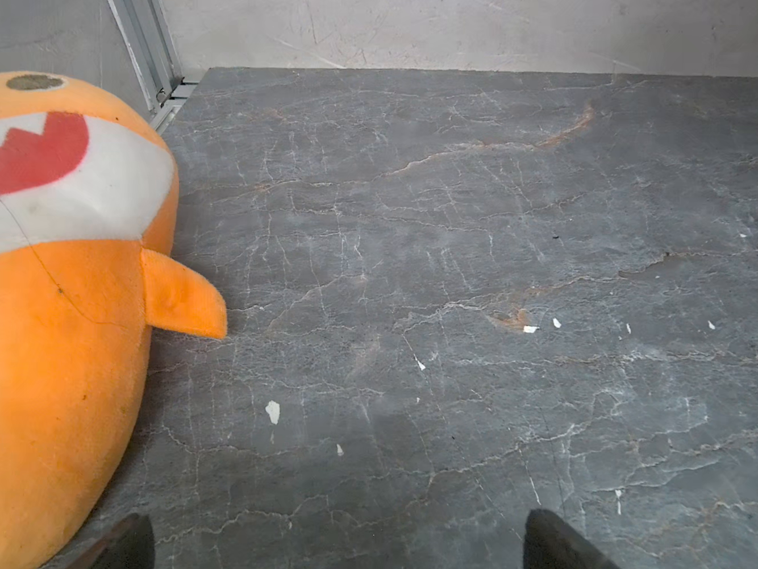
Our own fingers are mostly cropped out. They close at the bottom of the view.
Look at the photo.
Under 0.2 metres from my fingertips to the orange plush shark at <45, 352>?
Yes
